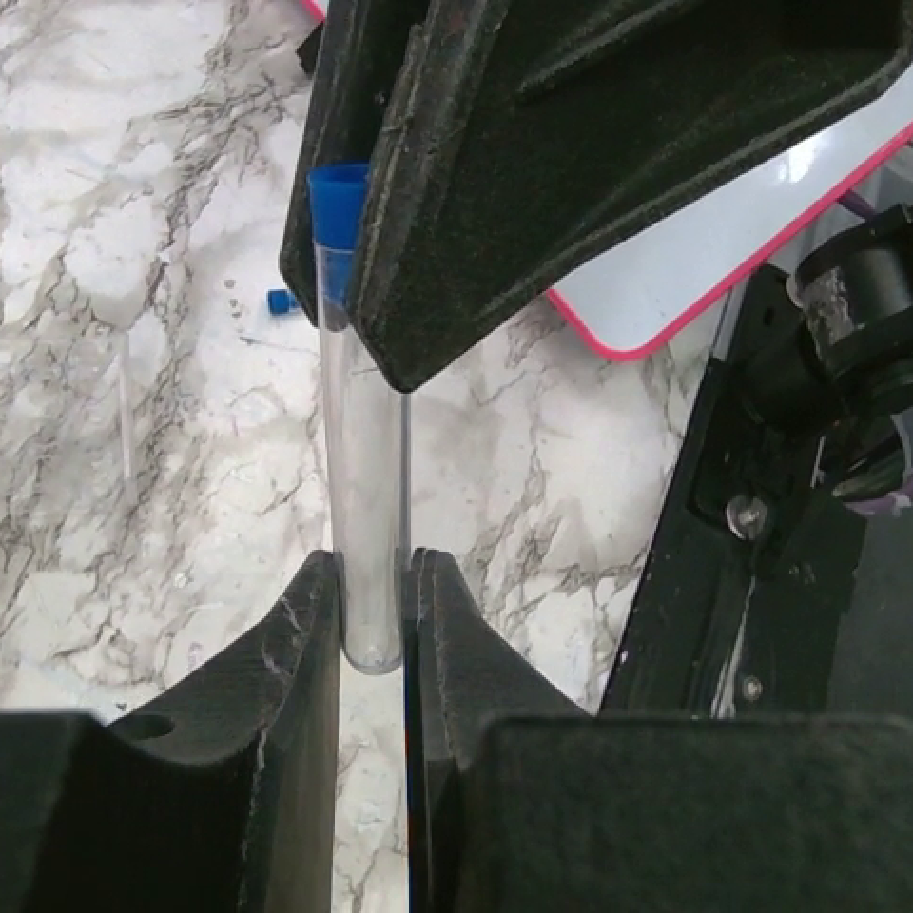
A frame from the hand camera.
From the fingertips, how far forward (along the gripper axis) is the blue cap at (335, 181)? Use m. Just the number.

0.008

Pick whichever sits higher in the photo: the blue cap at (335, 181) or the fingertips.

the blue cap at (335, 181)

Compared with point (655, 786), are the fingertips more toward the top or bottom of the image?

top

